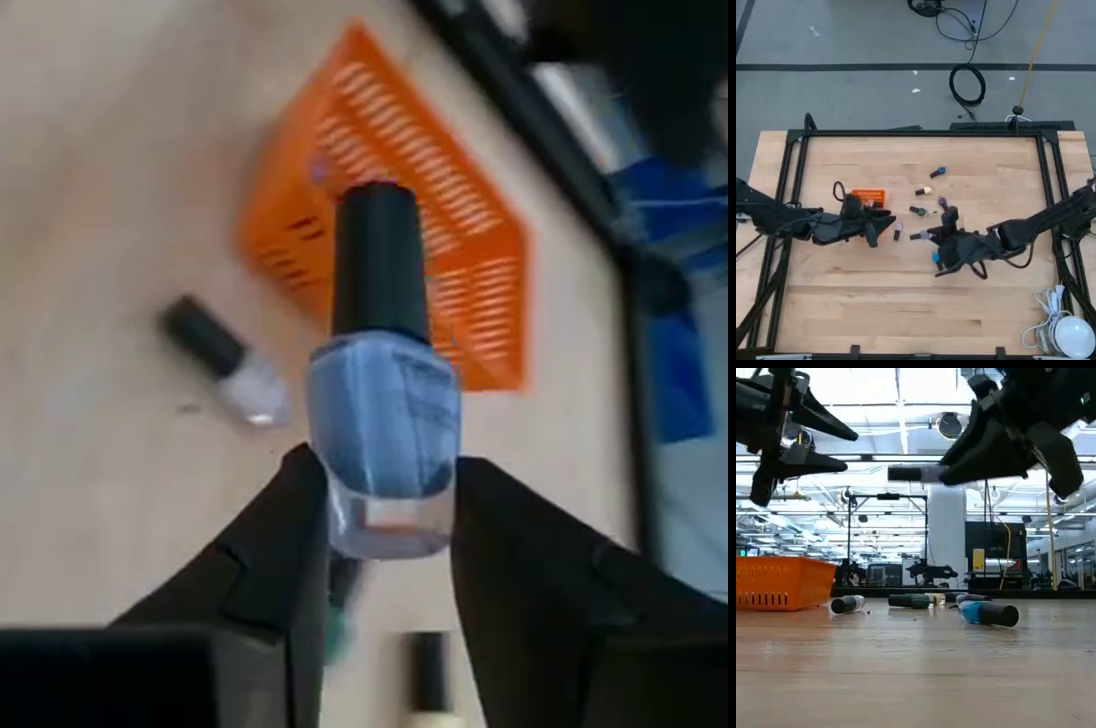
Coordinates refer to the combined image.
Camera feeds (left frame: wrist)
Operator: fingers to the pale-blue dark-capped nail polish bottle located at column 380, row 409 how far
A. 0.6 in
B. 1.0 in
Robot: A
